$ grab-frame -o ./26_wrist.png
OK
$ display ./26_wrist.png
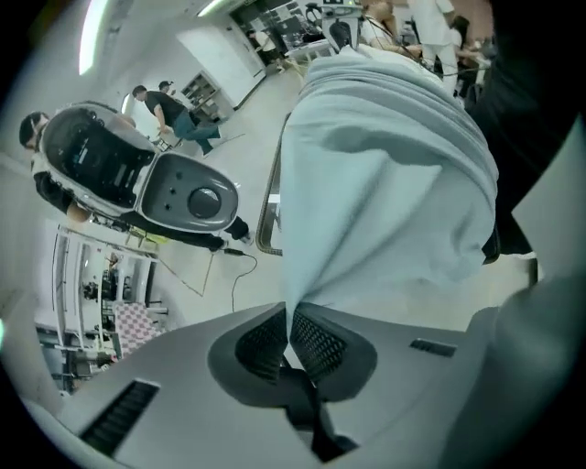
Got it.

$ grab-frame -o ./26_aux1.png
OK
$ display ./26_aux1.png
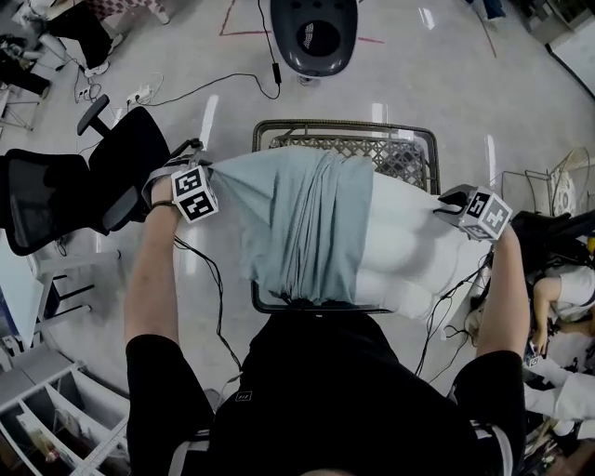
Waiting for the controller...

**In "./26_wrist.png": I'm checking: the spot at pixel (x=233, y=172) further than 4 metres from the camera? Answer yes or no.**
No.

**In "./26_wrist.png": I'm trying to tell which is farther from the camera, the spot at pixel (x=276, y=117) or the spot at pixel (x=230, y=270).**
The spot at pixel (x=276, y=117).

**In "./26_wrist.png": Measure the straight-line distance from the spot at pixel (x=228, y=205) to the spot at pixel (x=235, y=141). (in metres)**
2.00 metres.

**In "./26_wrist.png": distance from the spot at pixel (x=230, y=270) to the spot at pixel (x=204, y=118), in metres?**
4.04 metres.

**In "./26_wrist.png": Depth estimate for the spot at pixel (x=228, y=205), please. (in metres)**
0.65 metres.

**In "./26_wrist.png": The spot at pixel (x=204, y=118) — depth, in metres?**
2.63 metres.

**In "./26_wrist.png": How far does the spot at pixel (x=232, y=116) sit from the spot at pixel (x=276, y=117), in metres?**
1.71 metres.

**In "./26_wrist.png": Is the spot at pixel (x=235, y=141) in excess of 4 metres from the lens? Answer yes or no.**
No.

